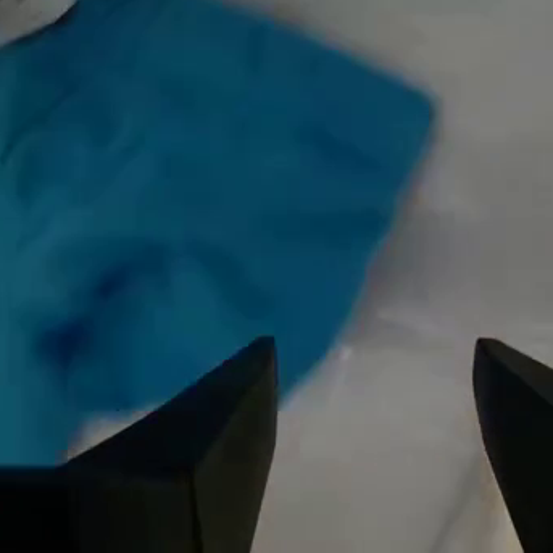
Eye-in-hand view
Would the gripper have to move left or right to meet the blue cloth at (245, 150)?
Left

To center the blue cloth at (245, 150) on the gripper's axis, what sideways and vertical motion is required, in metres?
0.04m left; 0.03m up

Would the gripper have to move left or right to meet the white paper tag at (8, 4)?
Left

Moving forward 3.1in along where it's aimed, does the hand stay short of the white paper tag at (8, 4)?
Yes

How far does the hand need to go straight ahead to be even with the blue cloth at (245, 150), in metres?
0.10m

